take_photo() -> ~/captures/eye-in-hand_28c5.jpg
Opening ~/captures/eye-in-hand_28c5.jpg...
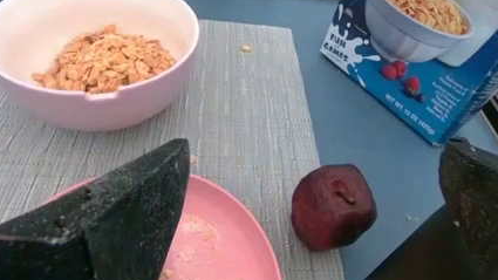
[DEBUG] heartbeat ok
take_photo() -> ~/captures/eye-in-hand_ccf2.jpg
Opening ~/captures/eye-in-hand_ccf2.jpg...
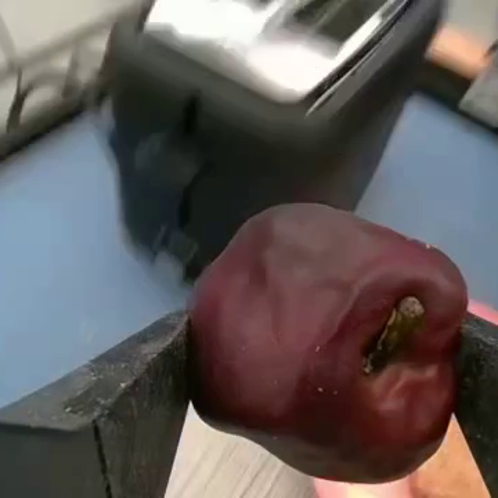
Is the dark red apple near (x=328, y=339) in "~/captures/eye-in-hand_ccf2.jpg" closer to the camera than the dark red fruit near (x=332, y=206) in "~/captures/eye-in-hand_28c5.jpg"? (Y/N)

Y

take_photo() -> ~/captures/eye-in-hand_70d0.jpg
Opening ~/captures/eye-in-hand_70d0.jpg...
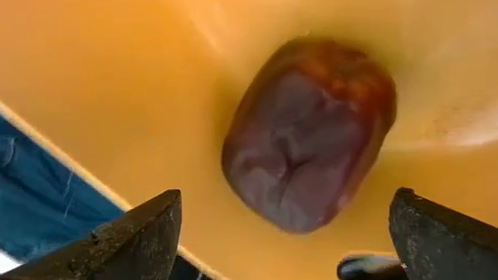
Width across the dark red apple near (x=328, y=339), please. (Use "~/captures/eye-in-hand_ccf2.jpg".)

5.7cm

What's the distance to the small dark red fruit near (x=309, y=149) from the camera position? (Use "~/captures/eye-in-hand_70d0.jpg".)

13.0cm

